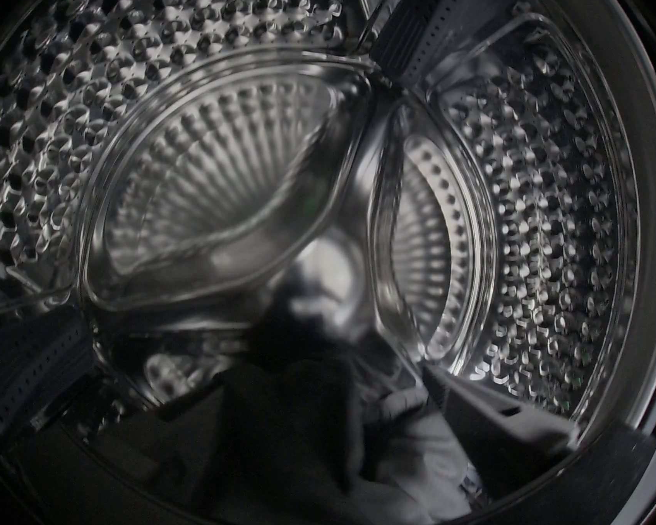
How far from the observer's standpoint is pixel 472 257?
250mm

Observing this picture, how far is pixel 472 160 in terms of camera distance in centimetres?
19.7

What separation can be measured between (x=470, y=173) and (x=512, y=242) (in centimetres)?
10.2

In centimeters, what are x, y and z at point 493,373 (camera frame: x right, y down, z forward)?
(20.9, 14.0, 18.7)

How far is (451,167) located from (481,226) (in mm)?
89

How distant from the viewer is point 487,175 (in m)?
0.190

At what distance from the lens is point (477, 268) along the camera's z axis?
9.64 inches

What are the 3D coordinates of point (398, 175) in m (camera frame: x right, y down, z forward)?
(0.065, -0.081, 0.174)

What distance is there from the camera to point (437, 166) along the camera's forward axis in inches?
9.32

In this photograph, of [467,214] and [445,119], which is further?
[467,214]

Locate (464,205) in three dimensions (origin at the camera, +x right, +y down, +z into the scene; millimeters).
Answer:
(189, -81, 242)

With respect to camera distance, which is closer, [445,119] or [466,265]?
[445,119]

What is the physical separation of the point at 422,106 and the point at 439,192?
0.122 m

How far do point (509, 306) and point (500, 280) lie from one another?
3.5cm

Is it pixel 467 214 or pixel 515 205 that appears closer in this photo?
pixel 515 205

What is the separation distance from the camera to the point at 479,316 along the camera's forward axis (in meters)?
0.232

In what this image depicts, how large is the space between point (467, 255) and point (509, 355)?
5.81 inches

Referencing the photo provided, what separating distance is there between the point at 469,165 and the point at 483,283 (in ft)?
0.523

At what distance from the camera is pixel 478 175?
0.660 feet

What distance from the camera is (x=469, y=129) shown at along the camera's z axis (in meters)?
0.174

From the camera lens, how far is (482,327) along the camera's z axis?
224 mm
